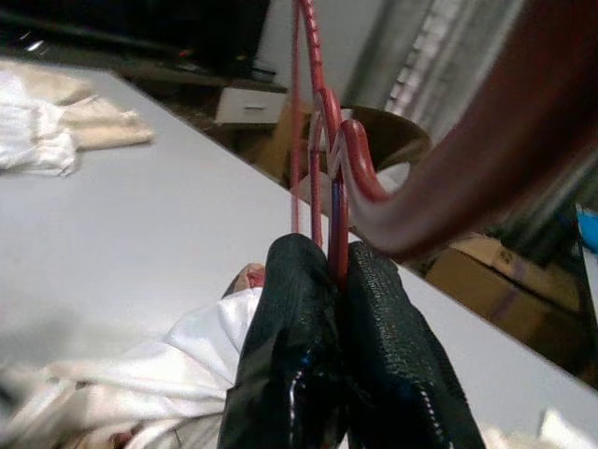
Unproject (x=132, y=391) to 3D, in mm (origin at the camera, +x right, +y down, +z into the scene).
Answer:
(-111, 111, 248)

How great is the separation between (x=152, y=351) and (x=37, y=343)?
0.499ft

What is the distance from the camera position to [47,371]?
251mm

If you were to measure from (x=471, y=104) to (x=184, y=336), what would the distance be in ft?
0.896

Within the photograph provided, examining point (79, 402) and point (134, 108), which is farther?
point (134, 108)

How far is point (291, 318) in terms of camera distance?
0.062m

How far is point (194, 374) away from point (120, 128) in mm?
645

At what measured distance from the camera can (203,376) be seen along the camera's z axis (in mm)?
256

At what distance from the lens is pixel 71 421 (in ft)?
0.763

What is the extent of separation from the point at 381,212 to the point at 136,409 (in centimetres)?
24.9

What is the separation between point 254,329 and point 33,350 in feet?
1.198

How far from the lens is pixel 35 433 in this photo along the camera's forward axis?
0.751 feet

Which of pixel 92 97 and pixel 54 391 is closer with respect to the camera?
pixel 54 391

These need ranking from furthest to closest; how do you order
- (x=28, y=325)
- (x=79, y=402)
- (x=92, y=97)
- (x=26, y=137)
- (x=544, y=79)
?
1. (x=92, y=97)
2. (x=26, y=137)
3. (x=28, y=325)
4. (x=79, y=402)
5. (x=544, y=79)

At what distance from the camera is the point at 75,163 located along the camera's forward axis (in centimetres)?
59.7

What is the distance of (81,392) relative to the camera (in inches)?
9.56

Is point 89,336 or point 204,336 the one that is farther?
point 89,336

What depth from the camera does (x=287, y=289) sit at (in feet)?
0.224

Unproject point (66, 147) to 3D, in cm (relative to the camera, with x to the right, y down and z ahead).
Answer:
(-36.6, -11.9, 58.6)

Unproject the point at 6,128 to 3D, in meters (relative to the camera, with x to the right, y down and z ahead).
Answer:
(-0.419, -0.135, 0.532)

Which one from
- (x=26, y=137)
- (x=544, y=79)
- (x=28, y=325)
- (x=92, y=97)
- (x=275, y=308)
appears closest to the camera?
(x=544, y=79)

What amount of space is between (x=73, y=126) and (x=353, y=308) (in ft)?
2.437

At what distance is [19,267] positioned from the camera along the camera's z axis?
406mm
